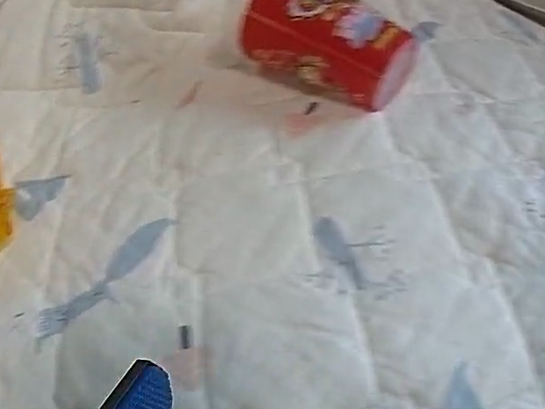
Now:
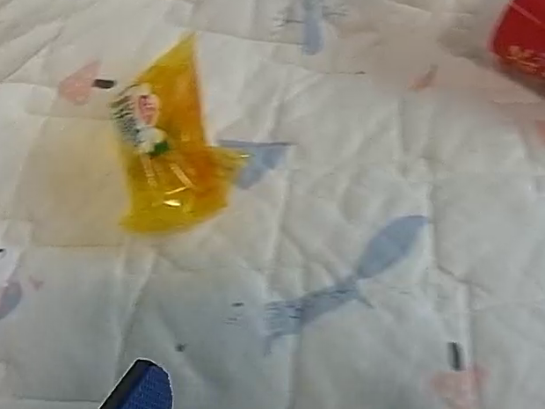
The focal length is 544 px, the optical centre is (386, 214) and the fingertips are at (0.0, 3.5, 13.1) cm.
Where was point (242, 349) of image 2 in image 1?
[20, 350]
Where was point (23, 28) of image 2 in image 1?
out of view
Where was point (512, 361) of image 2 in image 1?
[236, 337]
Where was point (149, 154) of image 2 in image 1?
out of view
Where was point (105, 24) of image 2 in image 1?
out of view
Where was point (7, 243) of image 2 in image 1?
out of view
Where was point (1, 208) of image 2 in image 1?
out of view
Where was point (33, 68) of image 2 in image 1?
out of view
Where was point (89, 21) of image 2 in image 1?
out of view
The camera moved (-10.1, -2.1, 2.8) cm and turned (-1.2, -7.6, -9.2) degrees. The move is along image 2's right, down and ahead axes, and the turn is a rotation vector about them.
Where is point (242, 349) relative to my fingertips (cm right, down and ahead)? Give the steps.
In image 1: (20, 350)
Lens distortion: too large to triangulate
Estimated depth ~ 21.8 cm
Right of the camera ~ -6.1 cm
Down from the camera ~ 5.7 cm
Offset = (right, down, depth) - fingertips = (-6.1, 5.7, 21.8) - (0.0, 3.5, 13.1) = (-6.1, 2.2, 8.7) cm
Between the fingers? no
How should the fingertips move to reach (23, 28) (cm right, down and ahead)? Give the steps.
In image 1: out of view, so can't triangulate
Estimated depth ~ 23.9 cm
Right of the camera ~ -20.2 cm
Down from the camera ~ -10.3 cm
Offset = (right, down, depth) - fingertips = (-20.2, -10.3, 23.9) - (0.0, 3.5, 13.1) = (-20.2, -13.8, 10.8) cm
Between the fingers? no
